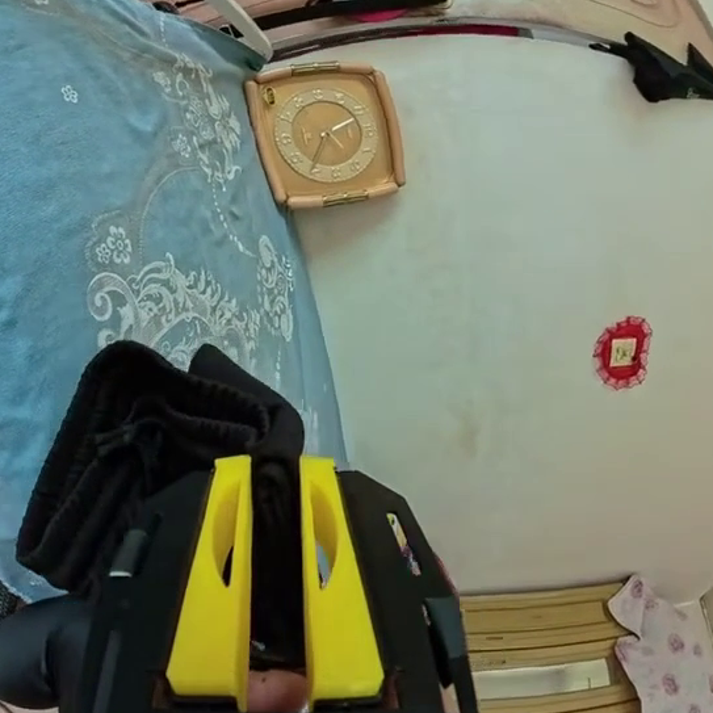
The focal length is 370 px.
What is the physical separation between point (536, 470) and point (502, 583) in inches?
41.51

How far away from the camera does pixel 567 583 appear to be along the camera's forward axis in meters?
2.256

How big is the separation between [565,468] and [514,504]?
362 mm

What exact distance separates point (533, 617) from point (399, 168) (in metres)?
2.725

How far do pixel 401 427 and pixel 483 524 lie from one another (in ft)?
2.870

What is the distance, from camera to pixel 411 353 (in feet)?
5.326

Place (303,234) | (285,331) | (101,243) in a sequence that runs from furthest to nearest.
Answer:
(303,234), (285,331), (101,243)

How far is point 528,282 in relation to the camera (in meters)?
1.500

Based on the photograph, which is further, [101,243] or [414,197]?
[414,197]

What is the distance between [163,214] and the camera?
54.0 cm

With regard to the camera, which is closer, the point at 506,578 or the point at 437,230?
the point at 437,230

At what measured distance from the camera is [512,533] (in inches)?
80.17

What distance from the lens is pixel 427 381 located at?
1670mm

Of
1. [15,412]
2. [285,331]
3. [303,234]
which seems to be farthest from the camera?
[303,234]

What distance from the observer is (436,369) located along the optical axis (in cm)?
165.0

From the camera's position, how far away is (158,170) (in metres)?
0.536

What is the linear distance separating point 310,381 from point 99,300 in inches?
36.88

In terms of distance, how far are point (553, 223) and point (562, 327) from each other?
44.3 centimetres

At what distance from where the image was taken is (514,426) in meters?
1.754

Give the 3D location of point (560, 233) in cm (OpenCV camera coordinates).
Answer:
(82.3, -53.9, 141.1)

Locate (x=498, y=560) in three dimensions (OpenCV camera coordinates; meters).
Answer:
(1.009, 1.255, 2.137)

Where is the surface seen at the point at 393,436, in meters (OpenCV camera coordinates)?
(0.183, 0.376, 1.772)

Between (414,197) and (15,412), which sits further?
(414,197)
